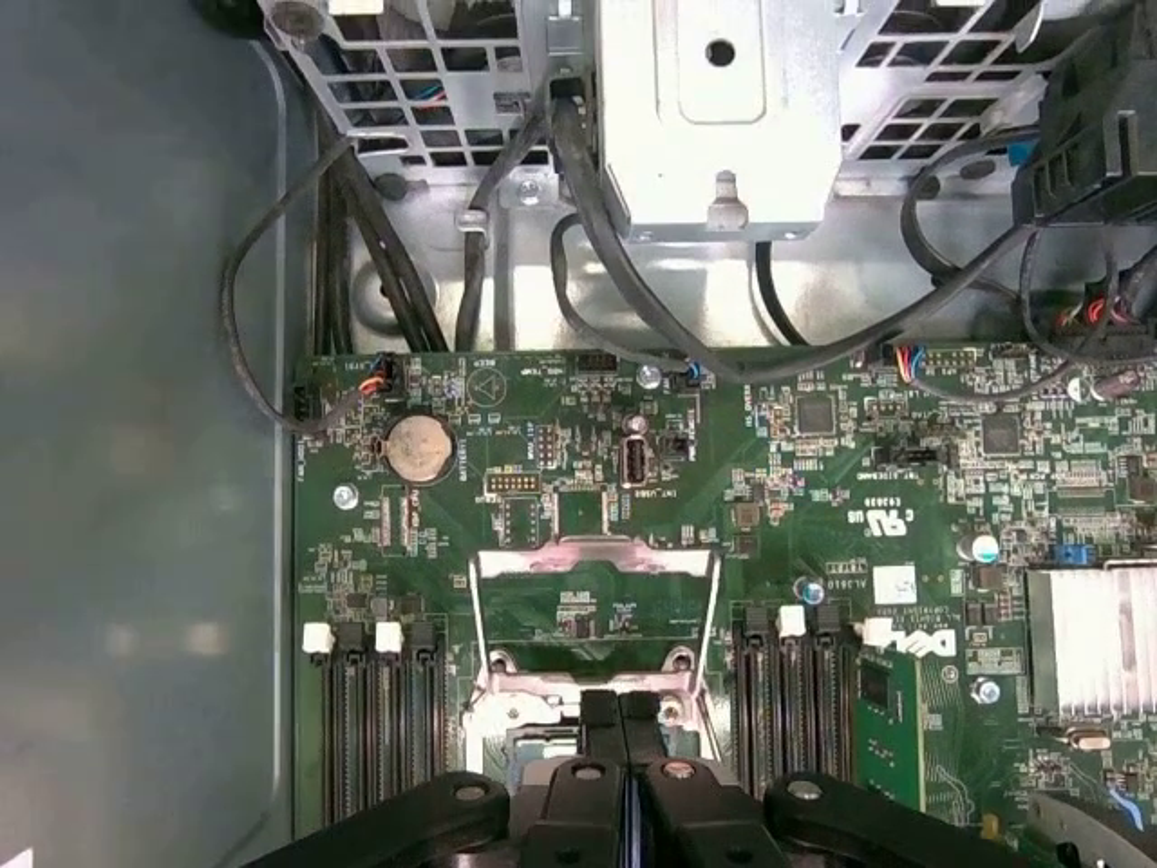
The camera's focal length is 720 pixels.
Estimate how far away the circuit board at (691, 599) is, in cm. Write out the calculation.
True size ≈ 22.6 cm
Edge pixels: (295, 592), (1029, 606)
Apparent size = √((1029 − 295)² + (606 − 592)²) = 734 px
Depth = focal length × true size ÷ apparent size = 720 × 22.6 ÷ 734 = 22.2 cm
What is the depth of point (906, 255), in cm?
24.1
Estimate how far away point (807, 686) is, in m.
0.214
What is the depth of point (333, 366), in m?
0.224
